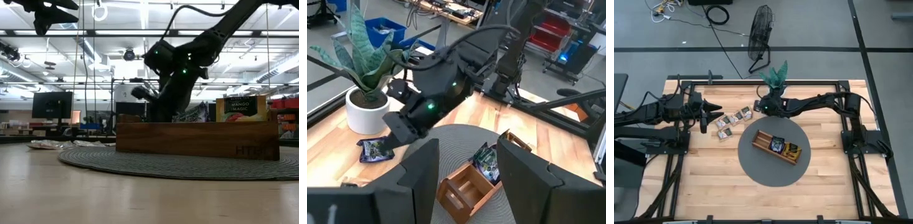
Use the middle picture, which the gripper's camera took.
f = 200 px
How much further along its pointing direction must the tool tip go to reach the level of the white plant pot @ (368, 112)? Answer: Looks like 30.2 cm.
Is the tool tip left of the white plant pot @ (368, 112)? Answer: no
